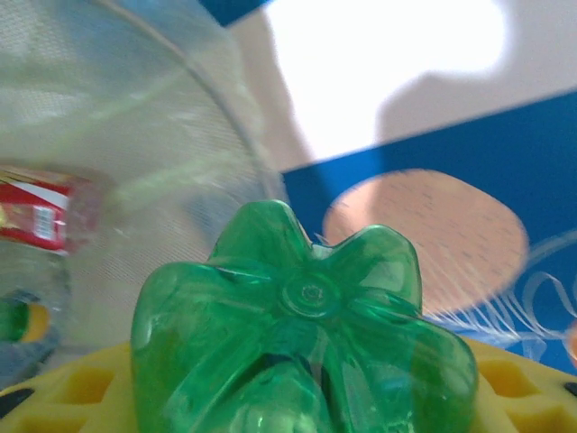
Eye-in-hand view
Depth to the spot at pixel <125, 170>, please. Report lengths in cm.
28.7 cm
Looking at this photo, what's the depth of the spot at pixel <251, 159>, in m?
0.257 m
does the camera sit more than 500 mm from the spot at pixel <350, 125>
nope
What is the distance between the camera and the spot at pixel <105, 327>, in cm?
33.8 cm
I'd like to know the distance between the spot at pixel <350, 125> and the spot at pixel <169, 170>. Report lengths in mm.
146 mm
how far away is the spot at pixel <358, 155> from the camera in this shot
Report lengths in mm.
291 mm
